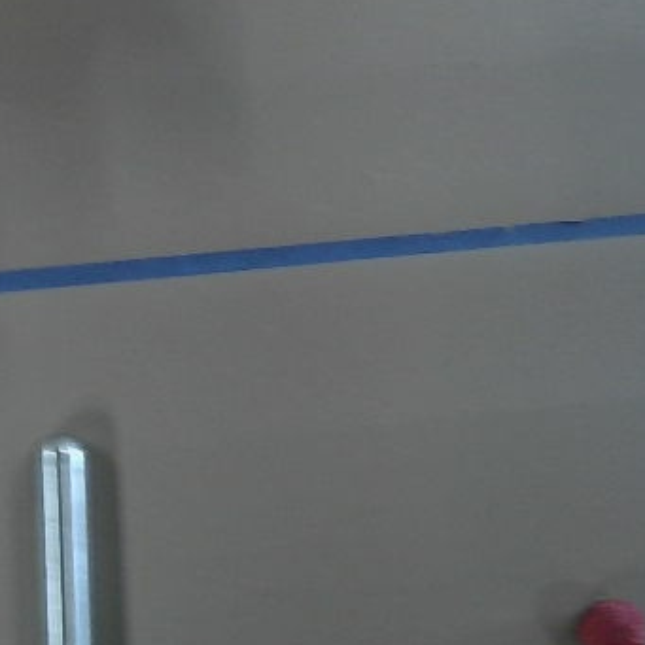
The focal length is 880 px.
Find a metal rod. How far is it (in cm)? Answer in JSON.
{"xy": [65, 532], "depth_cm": 37.8}
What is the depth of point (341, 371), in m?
0.40
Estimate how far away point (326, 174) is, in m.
0.40
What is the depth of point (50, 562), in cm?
37.9
